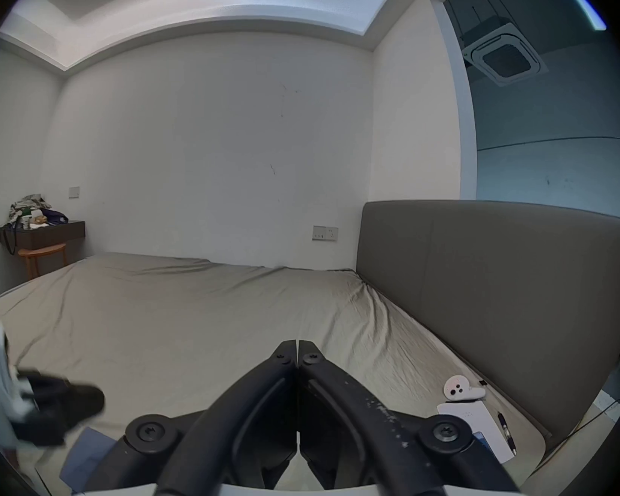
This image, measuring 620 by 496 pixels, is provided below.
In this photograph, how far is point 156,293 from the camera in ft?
2.51

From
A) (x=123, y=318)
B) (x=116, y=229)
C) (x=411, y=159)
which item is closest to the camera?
(x=123, y=318)

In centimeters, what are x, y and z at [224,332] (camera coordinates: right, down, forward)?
(-27.1, 27.1, 60.9)

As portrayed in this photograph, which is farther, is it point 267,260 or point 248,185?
point 267,260

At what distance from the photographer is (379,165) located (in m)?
1.31

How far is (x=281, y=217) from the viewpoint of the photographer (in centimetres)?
140.2

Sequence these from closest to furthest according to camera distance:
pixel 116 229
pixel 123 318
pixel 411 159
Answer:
pixel 123 318 → pixel 411 159 → pixel 116 229

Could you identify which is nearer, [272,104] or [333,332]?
[333,332]

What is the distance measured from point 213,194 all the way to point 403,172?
1176mm

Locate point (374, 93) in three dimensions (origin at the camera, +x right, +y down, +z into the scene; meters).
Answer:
(0.509, -1.185, 1.313)

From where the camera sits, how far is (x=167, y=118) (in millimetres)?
1121

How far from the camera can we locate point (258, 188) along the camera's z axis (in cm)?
134.1

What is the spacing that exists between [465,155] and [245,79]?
1455 millimetres

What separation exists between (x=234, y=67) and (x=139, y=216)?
1300 mm

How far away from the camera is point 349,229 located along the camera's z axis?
58.70 inches

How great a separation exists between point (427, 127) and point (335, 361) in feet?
3.46

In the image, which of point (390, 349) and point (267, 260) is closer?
point (390, 349)

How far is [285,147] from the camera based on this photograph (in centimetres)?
131.9

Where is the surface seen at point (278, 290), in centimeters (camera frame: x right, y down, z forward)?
(-15.8, 20.9, 103.9)

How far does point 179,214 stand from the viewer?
4.179ft

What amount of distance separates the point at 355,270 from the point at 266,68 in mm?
1647

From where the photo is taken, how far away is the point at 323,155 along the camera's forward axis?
1.37 meters

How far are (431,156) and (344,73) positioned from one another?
106.9 cm
